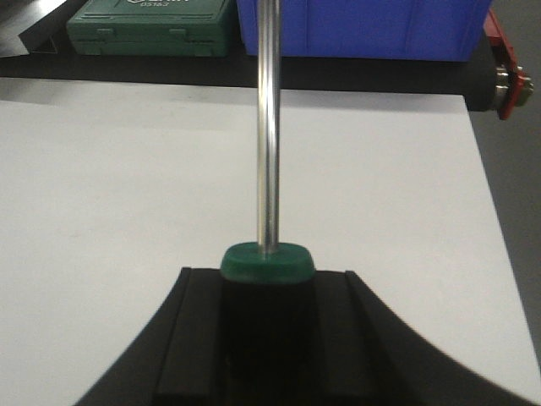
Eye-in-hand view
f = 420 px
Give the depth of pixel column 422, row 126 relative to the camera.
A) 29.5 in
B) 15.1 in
A
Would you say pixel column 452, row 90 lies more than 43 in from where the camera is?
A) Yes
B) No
B
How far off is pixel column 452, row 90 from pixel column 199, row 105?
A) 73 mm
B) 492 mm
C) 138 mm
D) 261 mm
B
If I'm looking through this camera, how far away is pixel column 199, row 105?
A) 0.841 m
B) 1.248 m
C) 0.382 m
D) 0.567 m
A
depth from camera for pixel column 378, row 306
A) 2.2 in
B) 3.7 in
B
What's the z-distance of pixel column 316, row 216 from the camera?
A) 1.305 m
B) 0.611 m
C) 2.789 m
B
